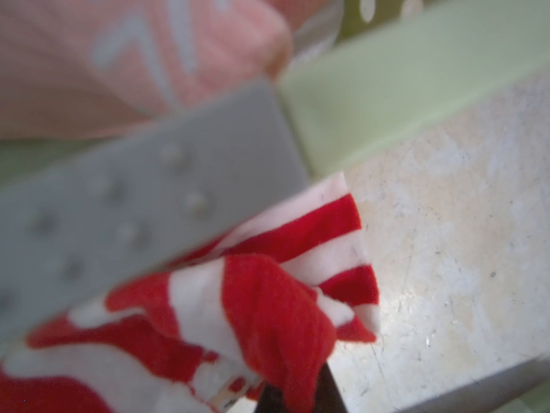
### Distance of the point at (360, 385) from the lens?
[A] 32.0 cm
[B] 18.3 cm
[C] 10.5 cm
C

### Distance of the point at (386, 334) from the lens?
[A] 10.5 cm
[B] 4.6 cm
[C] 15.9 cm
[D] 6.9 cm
A

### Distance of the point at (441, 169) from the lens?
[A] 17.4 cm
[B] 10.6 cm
B

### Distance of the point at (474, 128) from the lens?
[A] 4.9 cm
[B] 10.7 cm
B

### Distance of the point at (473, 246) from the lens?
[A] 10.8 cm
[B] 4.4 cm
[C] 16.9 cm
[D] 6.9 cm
A

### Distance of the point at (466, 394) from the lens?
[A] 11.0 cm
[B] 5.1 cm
A

